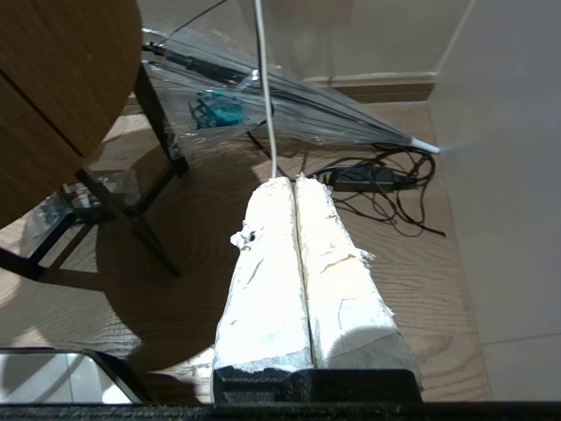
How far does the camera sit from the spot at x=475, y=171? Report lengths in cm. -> Approximately 64.9 centimeters.
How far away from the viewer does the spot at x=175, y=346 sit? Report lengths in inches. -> Approximately 25.9 inches.
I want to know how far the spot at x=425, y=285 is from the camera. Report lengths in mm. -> Approximately 700 millimeters.
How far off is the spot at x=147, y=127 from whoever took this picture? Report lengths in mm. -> Approximately 834 millimeters.
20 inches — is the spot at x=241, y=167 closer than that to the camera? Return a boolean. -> False
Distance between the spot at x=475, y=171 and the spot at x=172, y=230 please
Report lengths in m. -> Approximately 0.561 meters.
